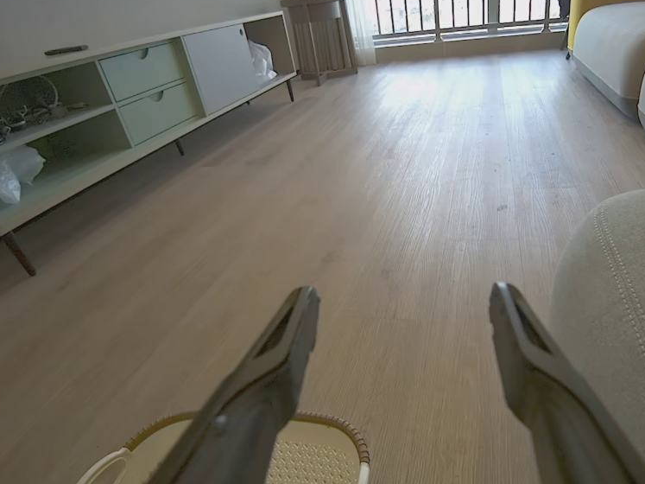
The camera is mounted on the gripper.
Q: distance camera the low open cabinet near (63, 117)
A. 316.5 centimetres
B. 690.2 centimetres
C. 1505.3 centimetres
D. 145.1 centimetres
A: D
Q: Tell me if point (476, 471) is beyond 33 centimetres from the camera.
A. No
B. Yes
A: B
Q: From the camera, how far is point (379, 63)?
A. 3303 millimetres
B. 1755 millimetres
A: A
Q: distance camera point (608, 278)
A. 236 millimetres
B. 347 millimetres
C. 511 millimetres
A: B
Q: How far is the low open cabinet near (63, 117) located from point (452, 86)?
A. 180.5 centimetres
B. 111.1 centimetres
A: A
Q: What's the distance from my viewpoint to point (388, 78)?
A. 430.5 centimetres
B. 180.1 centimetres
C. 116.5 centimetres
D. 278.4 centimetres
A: D
